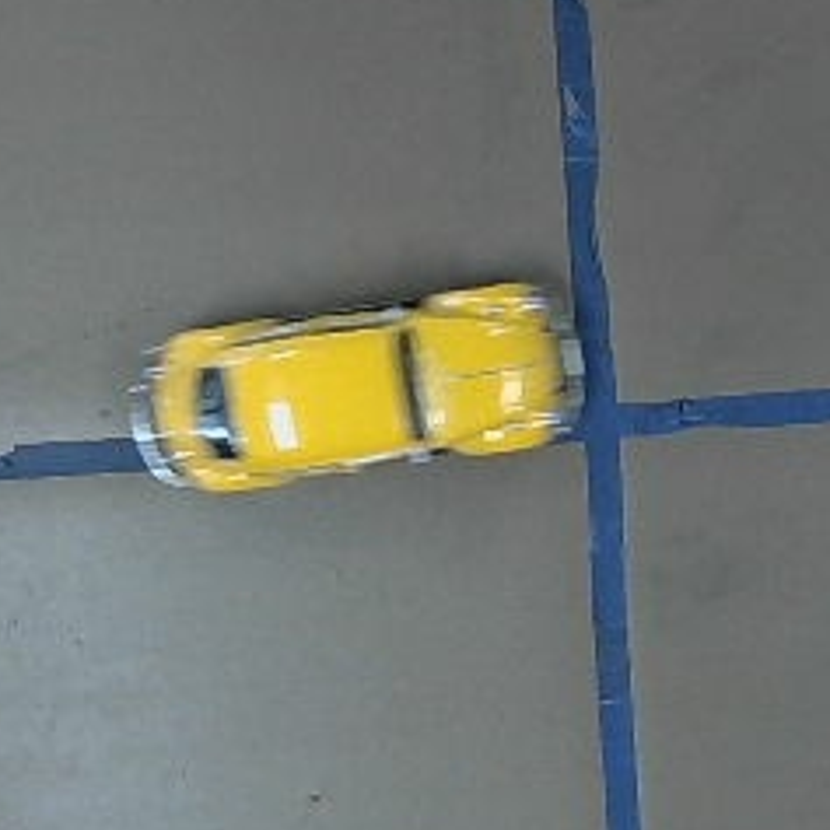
<question>For a 9 centimeters opening, is the yellow beetle car at (250,407) narrow enough?</question>
<answer>yes</answer>
<question>Next: overall length of the yellow beetle car at (250,407). Roughly is fine. Reply in plain English.</question>
<answer>Roughly 13 centimeters.</answer>
<question>Guess how far the yellow beetle car at (250,407) is from the lens. Roughly is fine. Reply in plain English.</question>
<answer>Roughly 46 centimeters from the viewpoint.</answer>
